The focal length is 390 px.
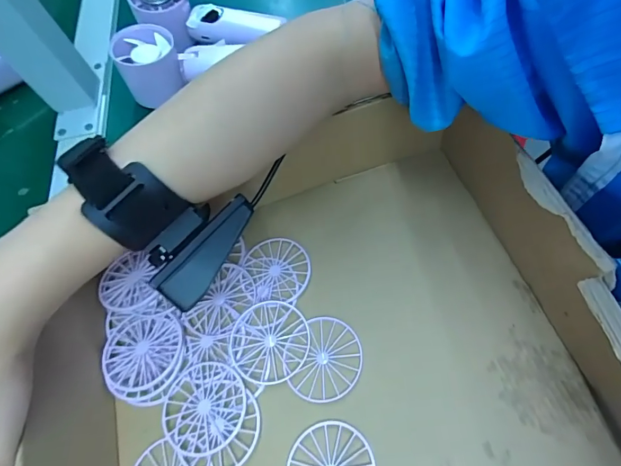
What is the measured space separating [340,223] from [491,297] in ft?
0.399

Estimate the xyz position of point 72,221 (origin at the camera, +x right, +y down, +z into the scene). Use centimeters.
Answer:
(-10.7, -0.6, 19.1)

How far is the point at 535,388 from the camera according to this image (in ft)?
0.784

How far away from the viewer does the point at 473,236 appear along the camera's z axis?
0.283 meters

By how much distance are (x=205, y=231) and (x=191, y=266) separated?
0.020 metres

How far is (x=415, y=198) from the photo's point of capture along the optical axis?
0.303 m

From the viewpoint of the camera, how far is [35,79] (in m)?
0.359

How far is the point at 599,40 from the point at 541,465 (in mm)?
224

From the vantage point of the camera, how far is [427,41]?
7.68 inches

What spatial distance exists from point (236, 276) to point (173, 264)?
73mm

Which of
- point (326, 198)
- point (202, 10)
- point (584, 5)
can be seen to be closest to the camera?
point (584, 5)

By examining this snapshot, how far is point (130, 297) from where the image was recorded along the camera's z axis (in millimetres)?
294

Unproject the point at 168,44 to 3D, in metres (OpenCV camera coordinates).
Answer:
(-0.128, -0.173, 0.358)

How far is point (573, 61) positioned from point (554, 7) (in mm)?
27

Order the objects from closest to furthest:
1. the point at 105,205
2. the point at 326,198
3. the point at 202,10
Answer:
the point at 105,205 → the point at 326,198 → the point at 202,10

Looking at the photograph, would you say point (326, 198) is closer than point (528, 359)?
No

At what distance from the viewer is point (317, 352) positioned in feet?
0.878

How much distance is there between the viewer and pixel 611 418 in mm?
227

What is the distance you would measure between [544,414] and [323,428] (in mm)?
132

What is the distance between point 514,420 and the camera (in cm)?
23.5

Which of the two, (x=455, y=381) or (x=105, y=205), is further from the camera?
(x=455, y=381)

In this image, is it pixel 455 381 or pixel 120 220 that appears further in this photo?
pixel 455 381

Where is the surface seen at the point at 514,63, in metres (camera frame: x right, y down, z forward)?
(0.095, -0.079, 0.169)
